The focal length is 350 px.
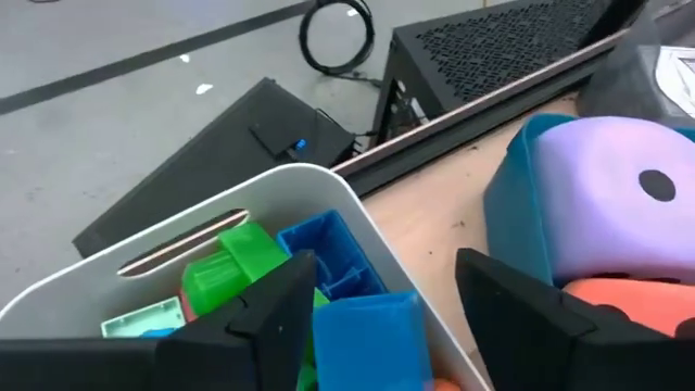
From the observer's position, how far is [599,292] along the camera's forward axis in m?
0.146

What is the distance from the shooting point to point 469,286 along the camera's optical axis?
95mm

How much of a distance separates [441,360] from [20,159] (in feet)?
4.966

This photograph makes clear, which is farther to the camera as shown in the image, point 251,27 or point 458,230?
point 251,27

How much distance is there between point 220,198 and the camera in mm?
139

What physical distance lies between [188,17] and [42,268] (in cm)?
106.7

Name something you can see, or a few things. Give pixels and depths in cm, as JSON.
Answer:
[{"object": "purple die", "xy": [608, 196], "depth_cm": 15.5}, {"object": "grey bin", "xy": [358, 217], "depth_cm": 14.9}, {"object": "blue brick", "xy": [364, 315], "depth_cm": 11.0}]

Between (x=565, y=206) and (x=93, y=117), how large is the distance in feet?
4.859

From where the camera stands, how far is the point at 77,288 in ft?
0.431

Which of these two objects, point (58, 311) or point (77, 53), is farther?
point (77, 53)

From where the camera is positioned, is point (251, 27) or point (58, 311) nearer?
point (58, 311)

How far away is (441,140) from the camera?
23.9cm

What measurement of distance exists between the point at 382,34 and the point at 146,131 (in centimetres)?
99.6

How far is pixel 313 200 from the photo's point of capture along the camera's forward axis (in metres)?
0.163

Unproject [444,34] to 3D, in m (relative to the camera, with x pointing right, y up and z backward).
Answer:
(0.178, 0.311, -0.660)

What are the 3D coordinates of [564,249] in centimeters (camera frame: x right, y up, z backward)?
(10.1, -2.4, -16.4)

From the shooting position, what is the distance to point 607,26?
349mm

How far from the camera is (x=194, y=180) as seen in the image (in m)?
0.626
